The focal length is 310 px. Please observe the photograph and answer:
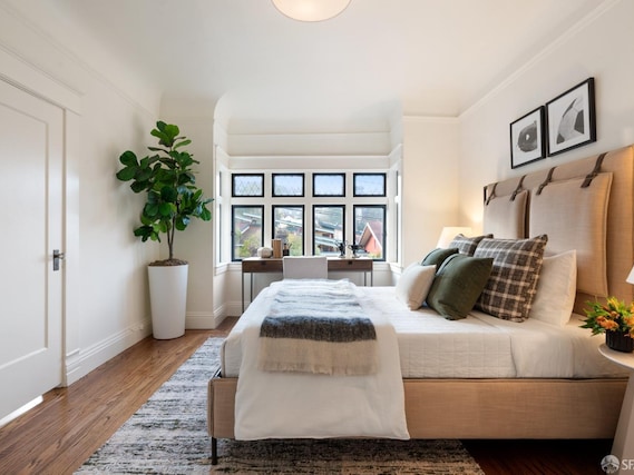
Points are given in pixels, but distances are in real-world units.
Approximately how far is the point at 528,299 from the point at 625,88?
1.31 metres

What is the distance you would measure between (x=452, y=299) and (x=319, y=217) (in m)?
3.03

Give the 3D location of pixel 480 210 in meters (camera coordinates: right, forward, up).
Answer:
(1.73, 3.25, 0.28)

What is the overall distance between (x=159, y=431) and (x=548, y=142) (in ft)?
10.6

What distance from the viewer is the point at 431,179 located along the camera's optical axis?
3743 millimetres

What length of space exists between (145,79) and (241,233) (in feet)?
7.33

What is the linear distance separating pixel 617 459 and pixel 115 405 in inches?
109

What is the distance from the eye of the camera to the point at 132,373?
8.36ft

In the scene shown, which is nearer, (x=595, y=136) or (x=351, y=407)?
(x=351, y=407)

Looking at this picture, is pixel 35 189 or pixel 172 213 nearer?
pixel 35 189

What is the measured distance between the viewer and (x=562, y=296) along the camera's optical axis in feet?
5.60

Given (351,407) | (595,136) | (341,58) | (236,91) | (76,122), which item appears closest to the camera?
(351,407)

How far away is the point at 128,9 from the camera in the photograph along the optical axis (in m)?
2.28

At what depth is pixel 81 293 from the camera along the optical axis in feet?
8.26

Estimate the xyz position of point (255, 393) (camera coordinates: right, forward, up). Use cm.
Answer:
(-29, 144, -73)

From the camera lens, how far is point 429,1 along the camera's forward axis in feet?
7.17

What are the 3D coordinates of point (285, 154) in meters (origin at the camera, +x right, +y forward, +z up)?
(-0.45, 4.51, 1.22)

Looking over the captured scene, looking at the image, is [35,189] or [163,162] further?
[163,162]

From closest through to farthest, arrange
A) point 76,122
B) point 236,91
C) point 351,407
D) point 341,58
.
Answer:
1. point 351,407
2. point 76,122
3. point 341,58
4. point 236,91

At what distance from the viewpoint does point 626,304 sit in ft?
5.52

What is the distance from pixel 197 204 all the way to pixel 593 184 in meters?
3.32

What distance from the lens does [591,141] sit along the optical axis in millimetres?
1943

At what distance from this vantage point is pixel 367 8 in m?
2.26
